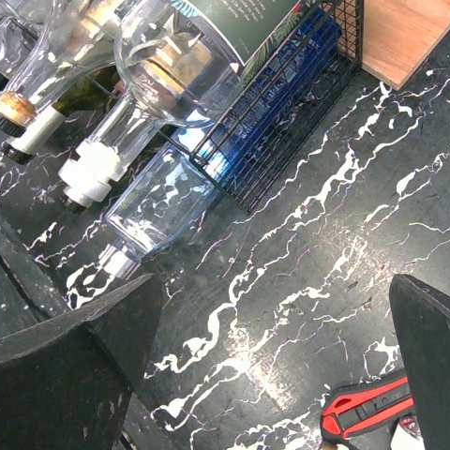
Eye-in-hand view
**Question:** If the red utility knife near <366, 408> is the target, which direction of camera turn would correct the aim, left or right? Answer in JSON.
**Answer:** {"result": "right"}

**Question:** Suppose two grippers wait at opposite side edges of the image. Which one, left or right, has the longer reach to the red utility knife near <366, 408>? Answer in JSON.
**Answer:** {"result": "left"}

